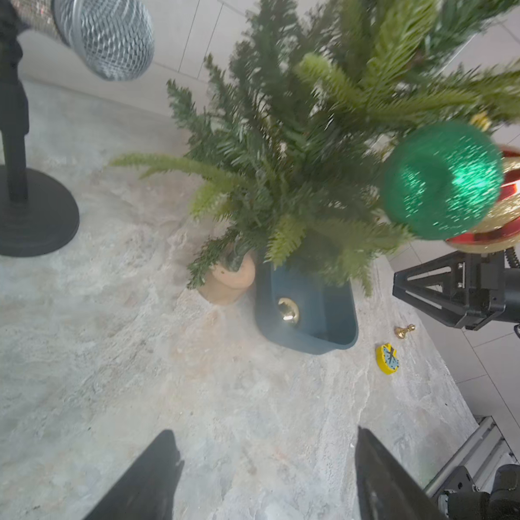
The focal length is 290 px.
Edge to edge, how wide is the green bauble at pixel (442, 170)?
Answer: 52 millimeters
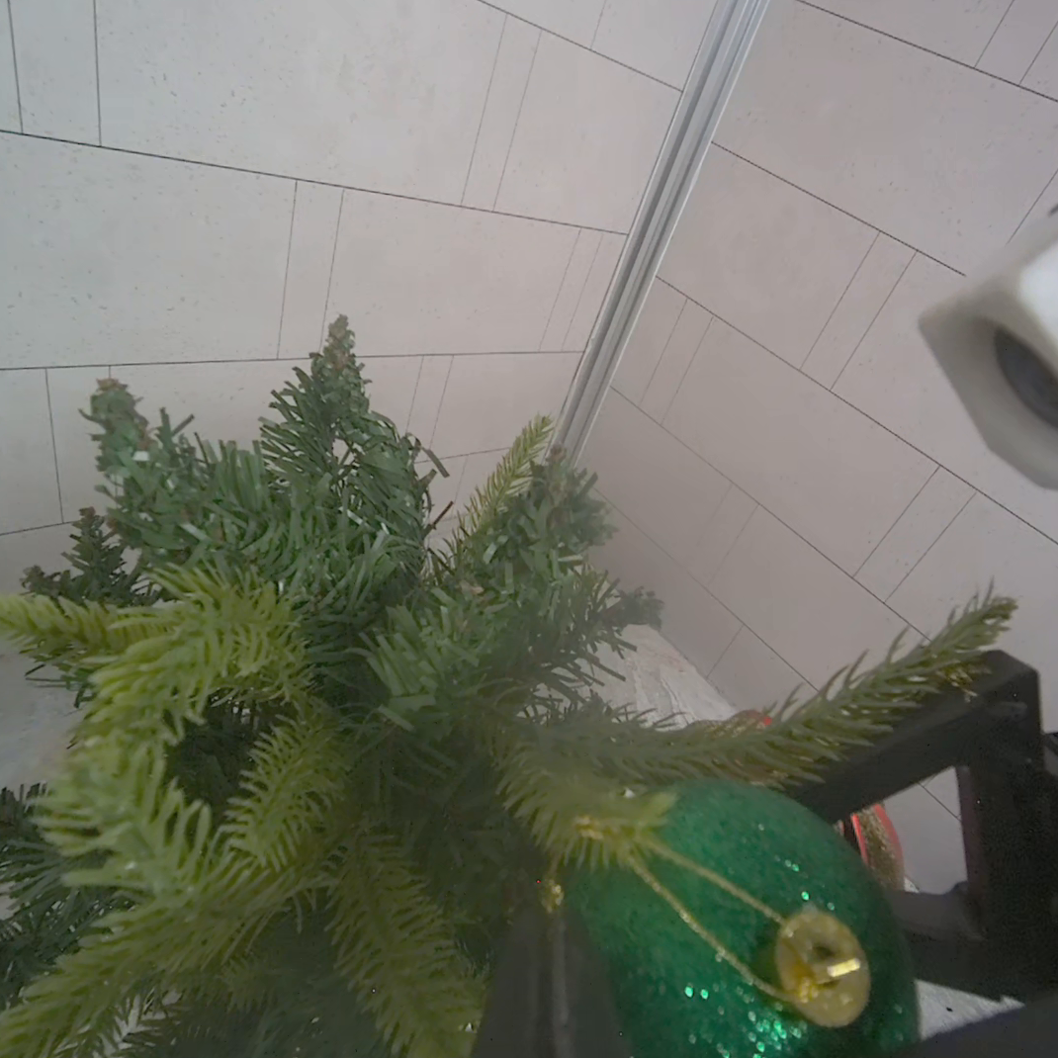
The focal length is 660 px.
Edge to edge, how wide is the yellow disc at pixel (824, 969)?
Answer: 12 millimeters
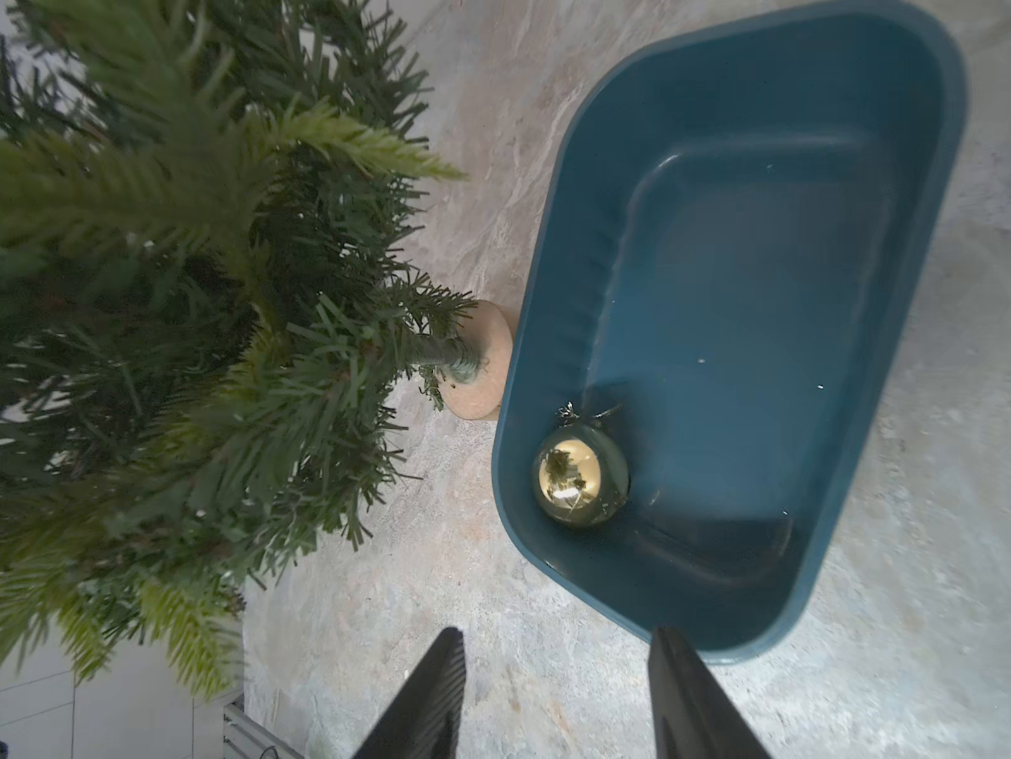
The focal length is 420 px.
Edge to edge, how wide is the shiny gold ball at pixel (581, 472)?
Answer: 54 millimeters
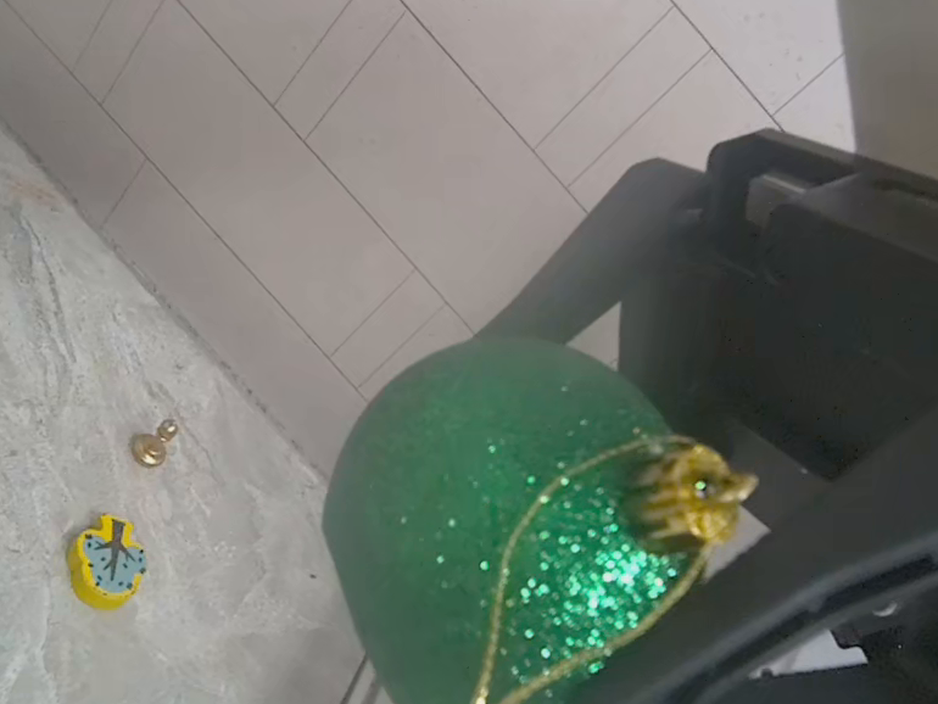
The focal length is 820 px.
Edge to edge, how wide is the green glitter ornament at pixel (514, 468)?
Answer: 47 millimeters
